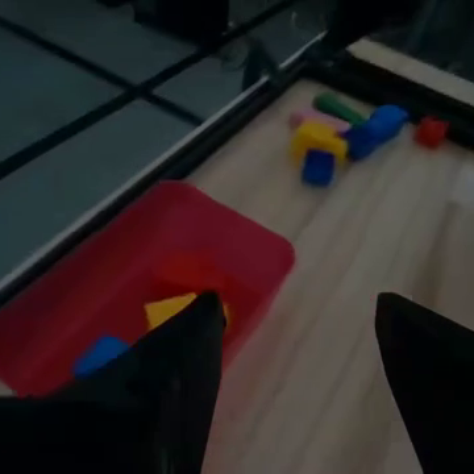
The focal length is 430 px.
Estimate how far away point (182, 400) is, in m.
0.070
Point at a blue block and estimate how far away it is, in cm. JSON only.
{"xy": [108, 341], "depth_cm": 28.4}
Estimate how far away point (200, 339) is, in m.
0.079
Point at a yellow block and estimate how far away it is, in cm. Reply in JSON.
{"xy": [315, 136], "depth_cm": 47.2}
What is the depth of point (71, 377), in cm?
29.8
